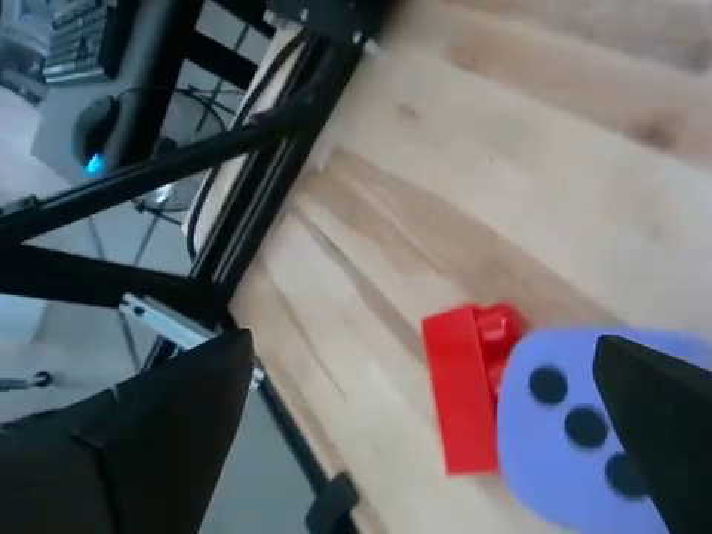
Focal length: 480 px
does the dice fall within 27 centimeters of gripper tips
Yes.
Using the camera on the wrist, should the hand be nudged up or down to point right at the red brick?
Down.
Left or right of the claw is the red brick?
Right.
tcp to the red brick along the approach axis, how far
14.3 centimeters.
